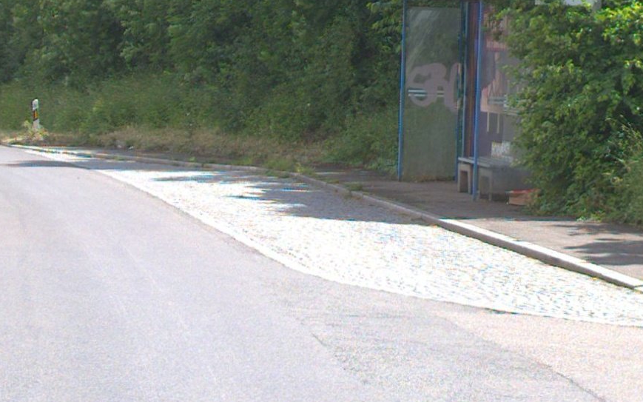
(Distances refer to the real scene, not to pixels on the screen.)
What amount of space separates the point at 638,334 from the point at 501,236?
9.43m

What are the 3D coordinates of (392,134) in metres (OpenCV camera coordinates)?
(1.23, -1.15, 43.93)

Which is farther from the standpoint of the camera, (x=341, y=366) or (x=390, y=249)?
(x=390, y=249)

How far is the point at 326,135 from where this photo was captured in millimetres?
49274

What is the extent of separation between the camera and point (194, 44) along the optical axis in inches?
2312

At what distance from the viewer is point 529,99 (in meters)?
30.8

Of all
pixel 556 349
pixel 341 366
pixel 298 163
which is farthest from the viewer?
pixel 298 163

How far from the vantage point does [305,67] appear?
170 feet

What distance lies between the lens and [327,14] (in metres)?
47.0

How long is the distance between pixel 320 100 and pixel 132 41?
18492 millimetres

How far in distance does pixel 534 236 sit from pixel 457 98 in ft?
35.7

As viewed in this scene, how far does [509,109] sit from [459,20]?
6.22 ft

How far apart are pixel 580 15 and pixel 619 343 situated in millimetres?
14267

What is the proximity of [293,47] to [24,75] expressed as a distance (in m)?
24.9

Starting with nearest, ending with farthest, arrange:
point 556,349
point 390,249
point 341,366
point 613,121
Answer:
point 341,366
point 556,349
point 390,249
point 613,121

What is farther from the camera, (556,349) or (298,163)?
(298,163)

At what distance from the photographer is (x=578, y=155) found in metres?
30.1

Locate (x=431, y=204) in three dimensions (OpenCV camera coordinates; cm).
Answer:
(138, 4, 3187)

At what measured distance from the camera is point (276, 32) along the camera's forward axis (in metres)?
54.6

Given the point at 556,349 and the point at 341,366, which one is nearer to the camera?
the point at 341,366

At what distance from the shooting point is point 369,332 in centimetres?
1635

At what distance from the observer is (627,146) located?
97.3ft

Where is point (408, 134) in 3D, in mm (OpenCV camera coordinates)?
(1473, -1122, 42814)
